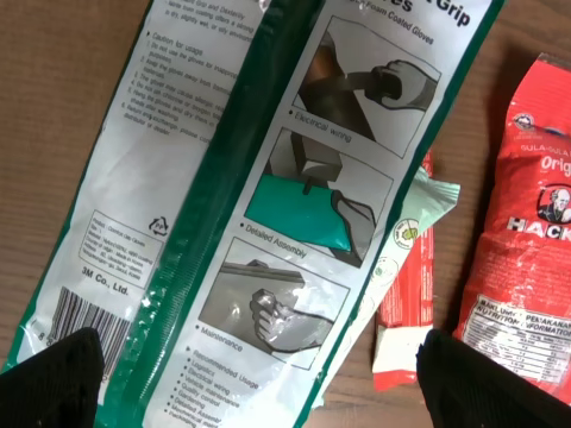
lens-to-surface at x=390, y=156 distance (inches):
6.0
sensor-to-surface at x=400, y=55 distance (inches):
6.0
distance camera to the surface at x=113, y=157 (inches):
6.2
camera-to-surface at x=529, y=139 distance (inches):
6.9
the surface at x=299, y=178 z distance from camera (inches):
5.8
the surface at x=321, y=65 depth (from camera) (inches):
5.8
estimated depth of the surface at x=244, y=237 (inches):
5.9
